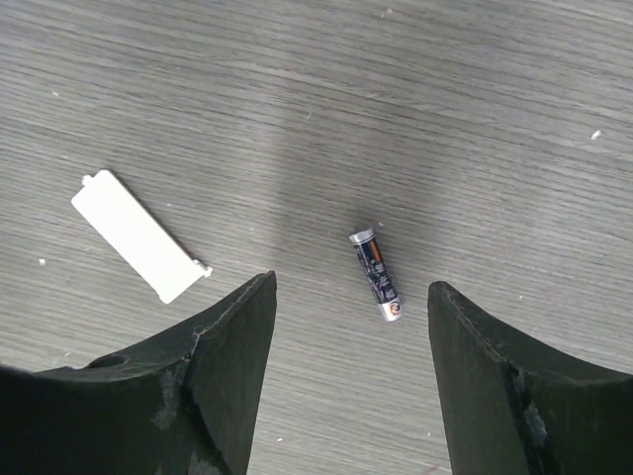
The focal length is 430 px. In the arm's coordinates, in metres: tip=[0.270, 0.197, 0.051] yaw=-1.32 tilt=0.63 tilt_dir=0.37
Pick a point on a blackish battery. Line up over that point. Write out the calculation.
Blackish battery: at (363, 239)
Where the gripper would land: (358, 260)
Gap right in the picture ~ 0.002 m
Gap up in the picture ~ 0.009 m
Picture right, in the arm's axes = (cos(yaw), sin(yaw)) = (cos(-1.32), sin(-1.32)) = (0.248, -0.969)
Picture up, in the arm's axes = (-sin(yaw), cos(yaw)) = (0.969, 0.248)
Move = gap right * picture right + gap up * picture up = 0.002 * (0.248, -0.969) + 0.009 * (0.969, 0.248) = (0.009, 0.000) m
Goal = tip + move = (0.270, 0.197) + (0.009, 0.000) = (0.279, 0.197) m
Length of the move = sqrt(0.009**2 + 0.000**2) = 0.009 m
Already lined up (within 0.02 m)? 0.009 < 0.02, so yes
